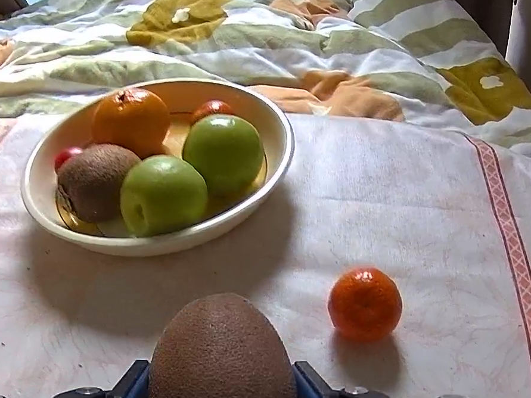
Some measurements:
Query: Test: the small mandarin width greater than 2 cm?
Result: yes
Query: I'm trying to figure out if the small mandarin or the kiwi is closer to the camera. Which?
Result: kiwi
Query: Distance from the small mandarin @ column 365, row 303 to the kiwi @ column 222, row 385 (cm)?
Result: 13.3
